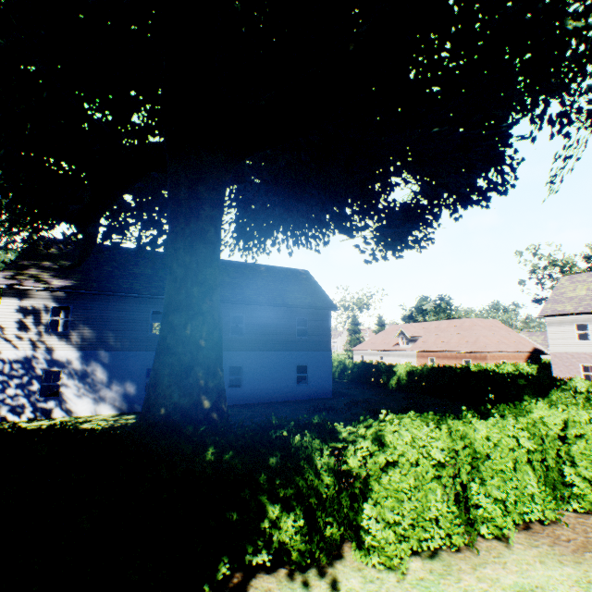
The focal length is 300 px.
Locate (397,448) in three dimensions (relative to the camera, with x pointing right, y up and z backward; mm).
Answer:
(1877, -2819, -5484)

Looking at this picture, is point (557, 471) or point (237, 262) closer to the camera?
point (557, 471)

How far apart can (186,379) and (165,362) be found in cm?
73

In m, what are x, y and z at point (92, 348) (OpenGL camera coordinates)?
(-11.62, -2.99, -16.94)

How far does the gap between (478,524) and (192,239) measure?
30.8 feet

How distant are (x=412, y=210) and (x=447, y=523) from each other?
1073cm

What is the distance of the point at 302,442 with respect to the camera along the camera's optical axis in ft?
18.4

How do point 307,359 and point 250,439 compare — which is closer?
point 250,439

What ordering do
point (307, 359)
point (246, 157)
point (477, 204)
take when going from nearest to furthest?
1. point (246, 157)
2. point (477, 204)
3. point (307, 359)

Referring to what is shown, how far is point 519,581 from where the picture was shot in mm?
4926

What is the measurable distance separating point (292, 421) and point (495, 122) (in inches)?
586

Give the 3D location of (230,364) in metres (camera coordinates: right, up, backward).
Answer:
(-4.41, -4.66, -20.03)

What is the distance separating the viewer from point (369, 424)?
6.76 meters

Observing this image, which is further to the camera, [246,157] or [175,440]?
[246,157]

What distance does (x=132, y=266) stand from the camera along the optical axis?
20703mm

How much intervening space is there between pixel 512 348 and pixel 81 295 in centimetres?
4275

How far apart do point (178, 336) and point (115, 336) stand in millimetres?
12181

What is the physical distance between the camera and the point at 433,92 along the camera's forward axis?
1085 cm

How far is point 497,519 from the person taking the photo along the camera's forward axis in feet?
19.1

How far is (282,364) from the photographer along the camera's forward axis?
21.6 meters

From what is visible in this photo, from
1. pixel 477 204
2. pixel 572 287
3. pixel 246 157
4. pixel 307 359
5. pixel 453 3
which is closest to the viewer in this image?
pixel 246 157

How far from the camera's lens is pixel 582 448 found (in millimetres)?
7234

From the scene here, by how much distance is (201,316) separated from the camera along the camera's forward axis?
820 cm
